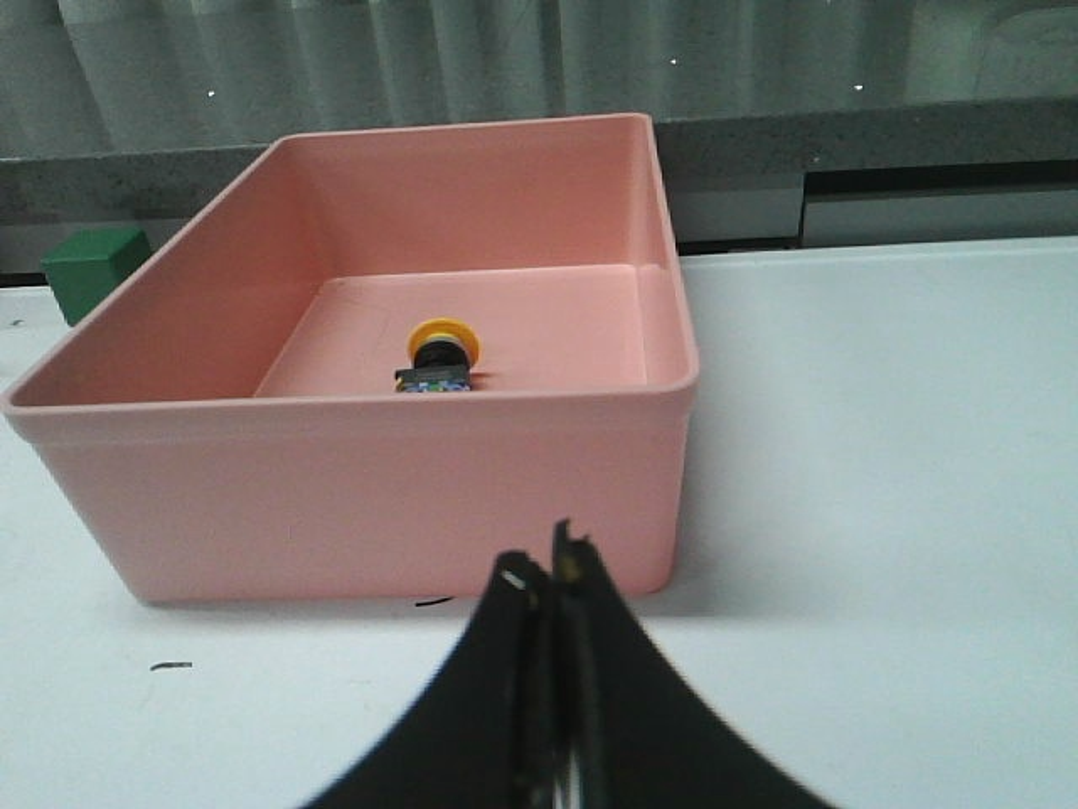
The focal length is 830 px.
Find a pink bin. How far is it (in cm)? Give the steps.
Pixel: (373, 491)
Opposite edges: (37, 364), (697, 354)
Span in the image = √((697 - 37)² + (364 - 354)²) = 660 px
Physical span ≈ 23.8 cm
Depth = focal length × physical span / span in the image = 830 × 23.8 / 660 = 29.9 cm
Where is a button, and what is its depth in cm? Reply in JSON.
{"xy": [443, 351], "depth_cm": 42.4}
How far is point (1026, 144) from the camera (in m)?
0.525
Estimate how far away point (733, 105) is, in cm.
55.5
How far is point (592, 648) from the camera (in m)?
0.085
